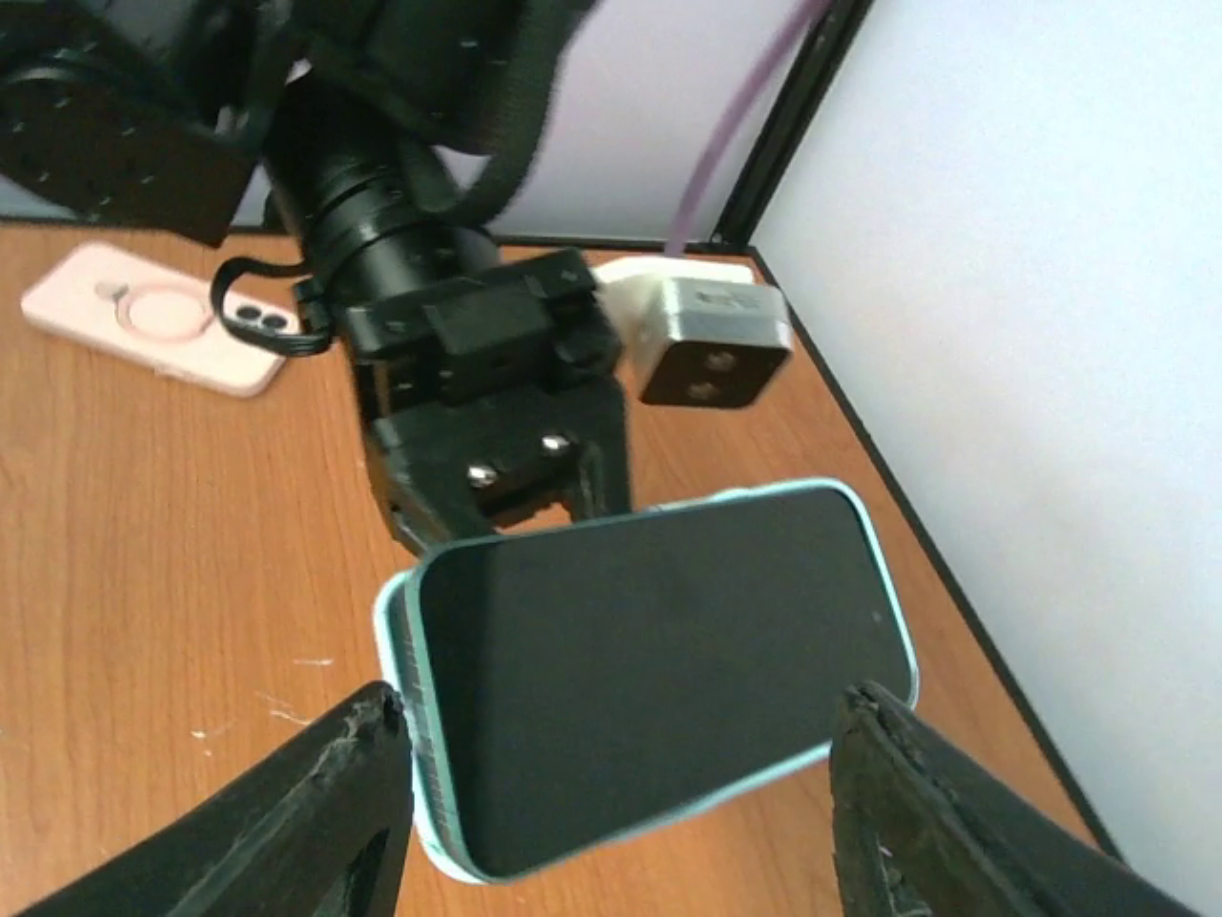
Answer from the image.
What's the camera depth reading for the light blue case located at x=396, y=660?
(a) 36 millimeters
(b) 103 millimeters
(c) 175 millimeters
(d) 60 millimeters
(c)
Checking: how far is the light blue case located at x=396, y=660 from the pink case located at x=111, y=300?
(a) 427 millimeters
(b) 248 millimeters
(a)
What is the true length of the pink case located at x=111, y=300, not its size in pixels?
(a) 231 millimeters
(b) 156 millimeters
(b)
